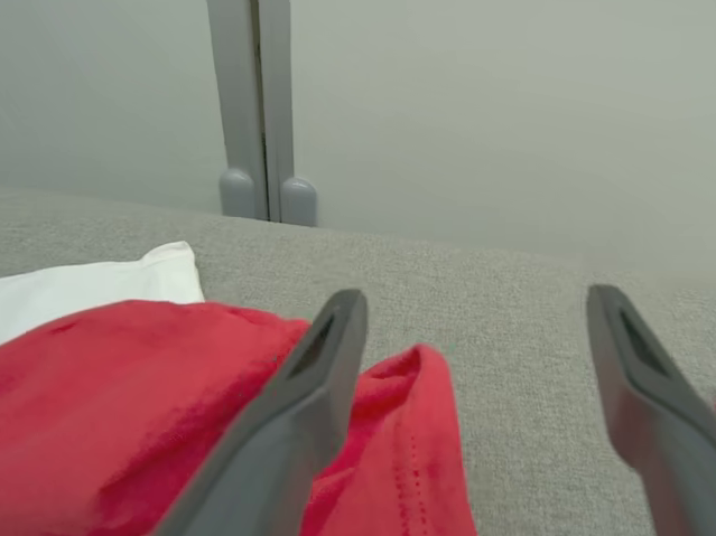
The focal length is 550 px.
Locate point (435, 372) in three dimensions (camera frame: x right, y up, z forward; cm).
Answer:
(2.3, -3.1, 16.1)

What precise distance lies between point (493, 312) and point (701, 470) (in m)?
0.24

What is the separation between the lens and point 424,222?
658 mm

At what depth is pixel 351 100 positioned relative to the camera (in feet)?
1.92

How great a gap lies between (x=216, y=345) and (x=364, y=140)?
474 millimetres

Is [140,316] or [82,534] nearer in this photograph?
[82,534]

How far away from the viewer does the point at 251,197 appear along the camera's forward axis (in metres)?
0.67

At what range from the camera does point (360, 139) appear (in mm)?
610

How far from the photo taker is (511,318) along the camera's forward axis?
29.5 centimetres

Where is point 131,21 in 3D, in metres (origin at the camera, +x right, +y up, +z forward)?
(-0.218, 0.240, 0.574)

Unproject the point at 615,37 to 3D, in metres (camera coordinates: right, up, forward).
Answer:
(0.245, 0.222, 0.492)

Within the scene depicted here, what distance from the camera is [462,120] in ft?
1.88

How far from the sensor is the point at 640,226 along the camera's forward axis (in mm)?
608

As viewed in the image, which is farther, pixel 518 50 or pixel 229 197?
pixel 229 197

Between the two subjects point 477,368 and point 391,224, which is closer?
point 477,368

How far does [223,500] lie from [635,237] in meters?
0.65

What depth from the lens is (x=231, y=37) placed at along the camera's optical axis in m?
0.57

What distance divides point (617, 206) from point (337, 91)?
13.27 inches

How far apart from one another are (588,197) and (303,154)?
12.85 inches

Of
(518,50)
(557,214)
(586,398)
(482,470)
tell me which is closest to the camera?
(482,470)

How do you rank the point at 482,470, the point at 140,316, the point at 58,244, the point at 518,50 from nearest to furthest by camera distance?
the point at 140,316 → the point at 482,470 → the point at 58,244 → the point at 518,50

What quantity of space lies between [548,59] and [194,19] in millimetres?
346

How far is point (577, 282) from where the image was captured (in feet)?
1.09
